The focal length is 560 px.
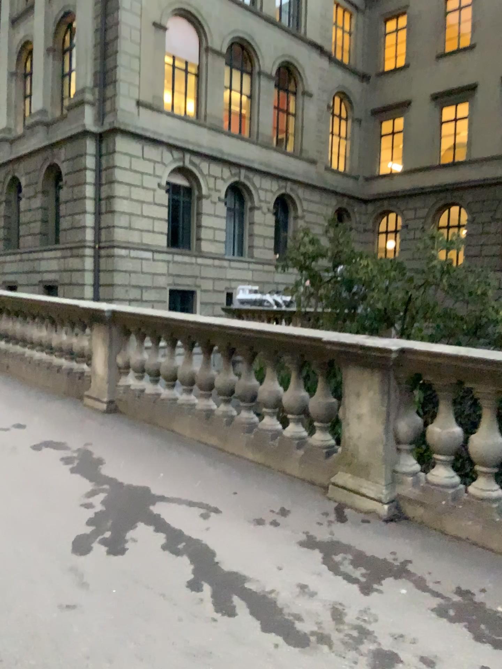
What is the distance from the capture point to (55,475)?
382 cm

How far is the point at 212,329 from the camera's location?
463cm

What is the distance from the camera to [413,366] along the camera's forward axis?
3.31m

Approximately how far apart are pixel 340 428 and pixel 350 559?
44.5 inches

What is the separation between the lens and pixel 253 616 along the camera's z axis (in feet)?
7.77

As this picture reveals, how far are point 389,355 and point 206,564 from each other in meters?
1.56

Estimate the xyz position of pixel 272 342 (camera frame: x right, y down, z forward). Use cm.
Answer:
(17, 11, 420)

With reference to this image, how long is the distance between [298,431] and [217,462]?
0.68m

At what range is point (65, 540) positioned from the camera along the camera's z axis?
2926 mm

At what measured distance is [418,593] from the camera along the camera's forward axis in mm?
2561

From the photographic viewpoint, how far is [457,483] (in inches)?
128

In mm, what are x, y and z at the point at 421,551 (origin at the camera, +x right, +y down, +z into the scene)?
(905, 1188, 2949)

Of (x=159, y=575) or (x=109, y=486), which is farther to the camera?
(x=109, y=486)

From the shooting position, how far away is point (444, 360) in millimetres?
3141

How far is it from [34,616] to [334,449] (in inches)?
87.6

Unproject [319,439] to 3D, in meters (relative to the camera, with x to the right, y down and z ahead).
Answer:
(0.49, 0.80, 3.97)

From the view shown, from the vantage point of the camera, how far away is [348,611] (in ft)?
7.93

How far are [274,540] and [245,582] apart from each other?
435 mm

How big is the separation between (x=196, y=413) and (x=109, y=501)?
58.4 inches
